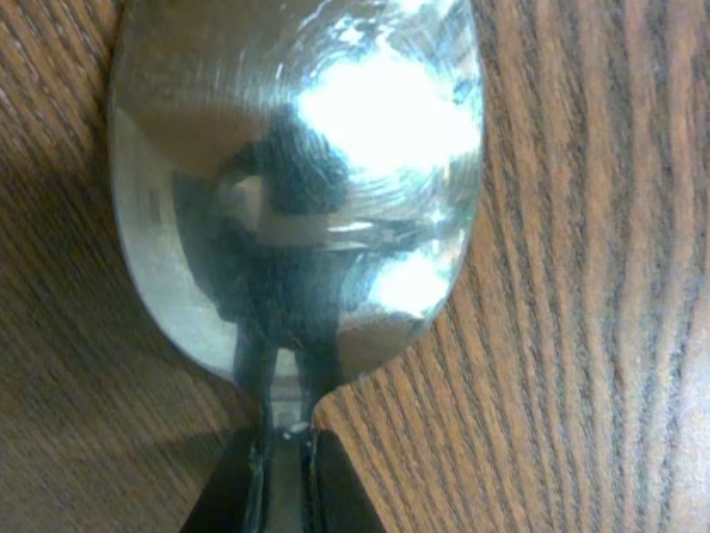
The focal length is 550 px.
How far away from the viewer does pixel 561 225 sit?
82 mm

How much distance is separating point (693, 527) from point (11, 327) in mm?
128

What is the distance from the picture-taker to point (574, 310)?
0.089 meters

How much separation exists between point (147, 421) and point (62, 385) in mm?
15

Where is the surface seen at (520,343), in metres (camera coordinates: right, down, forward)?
(0.025, 0.012, 0.091)

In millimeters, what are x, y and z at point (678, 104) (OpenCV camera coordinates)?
(42, -21, 77)

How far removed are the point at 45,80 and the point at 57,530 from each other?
3.27 inches

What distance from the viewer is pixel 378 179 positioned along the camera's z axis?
72 millimetres

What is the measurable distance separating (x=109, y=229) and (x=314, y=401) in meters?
0.039

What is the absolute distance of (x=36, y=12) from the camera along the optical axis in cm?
6.1

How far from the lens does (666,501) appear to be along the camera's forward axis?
0.364 feet

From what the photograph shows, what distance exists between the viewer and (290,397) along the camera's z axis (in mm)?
82

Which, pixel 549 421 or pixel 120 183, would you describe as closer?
pixel 120 183

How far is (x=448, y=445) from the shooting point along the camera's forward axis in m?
0.099

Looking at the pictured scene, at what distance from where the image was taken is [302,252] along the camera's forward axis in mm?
73

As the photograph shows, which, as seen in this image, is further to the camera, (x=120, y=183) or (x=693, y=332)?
(x=693, y=332)

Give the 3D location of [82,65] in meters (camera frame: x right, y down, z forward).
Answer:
(-0.034, -0.025, 0.064)

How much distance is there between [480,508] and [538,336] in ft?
0.124

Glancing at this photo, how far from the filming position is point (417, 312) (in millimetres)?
80

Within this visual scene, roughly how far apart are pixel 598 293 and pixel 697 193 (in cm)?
1.9

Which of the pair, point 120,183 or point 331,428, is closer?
point 120,183
